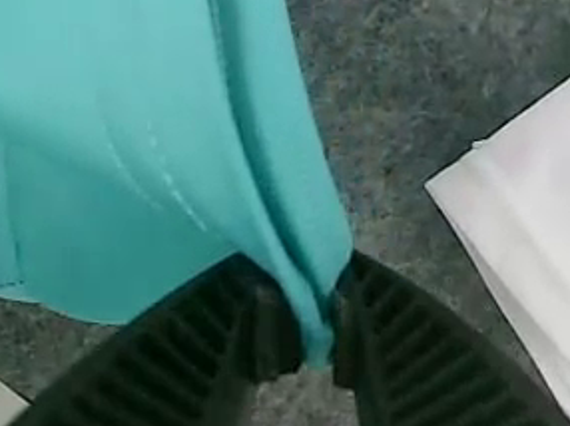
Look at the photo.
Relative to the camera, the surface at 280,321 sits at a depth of 0.125 meters.
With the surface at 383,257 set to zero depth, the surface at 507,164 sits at -0.035 meters.
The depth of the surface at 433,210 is 0.266 meters.
